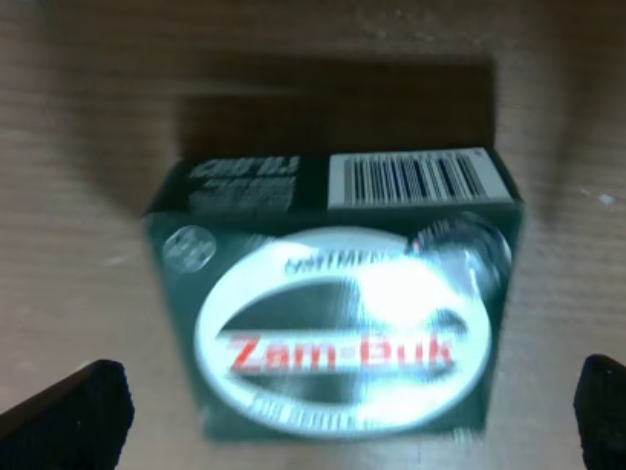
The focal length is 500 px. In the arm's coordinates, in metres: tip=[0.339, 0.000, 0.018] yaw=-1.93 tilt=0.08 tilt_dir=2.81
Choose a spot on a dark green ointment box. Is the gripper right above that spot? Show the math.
Dark green ointment box: pixel (334, 254)
Going straight down, the gripper lands at: (335, 374)
Offset right in the picture ≈ 0.000 m
Offset up in the picture ≈ 0.030 m
Picture right, in the arm's axes = (cos(yaw), sin(yaw)) = (cos(-1.93), sin(-1.93)) = (-0.352, -0.936)
Picture up, in the arm's axes = (-sin(yaw), cos(yaw)) = (0.936, -0.352)
Move = offset right × picture right + offset up × picture up = 0.000 × (-0.352, -0.936) + 0.030 × (0.936, -0.352) = (0.028, -0.011) m
New position = tip + move = (0.339, 0.000) + (0.028, -0.011) = (0.367, -0.011) m
Length of the move = √(0.028² + (-0.011)²) = 0.030 m
Lined up (within 0.02 m)? 0.030 ≥ 0.02, so no
